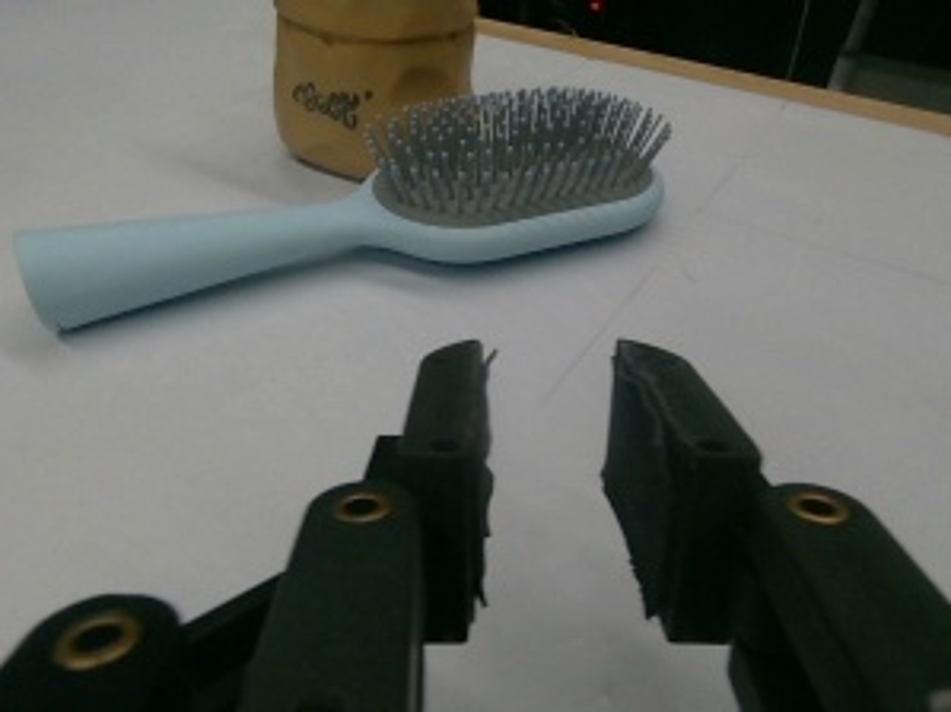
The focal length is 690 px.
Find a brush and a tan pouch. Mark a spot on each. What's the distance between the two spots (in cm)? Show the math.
Brush: pixel (513, 173), depth: about 23.3 cm
Tan pouch: pixel (373, 55), depth: about 25.1 cm
Offset across the image: about 7.0 cm
Depth offset = 25.1 - 23.3 = 1.8 cm
Straight-line distance = sqrt(offset across the image^2 + depth offset^2) = sqrt(7.0^2 + 1.8^2) = 7.2 cm
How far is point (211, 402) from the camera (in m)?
0.191
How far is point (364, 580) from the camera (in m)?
0.061
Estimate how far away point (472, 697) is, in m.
0.132
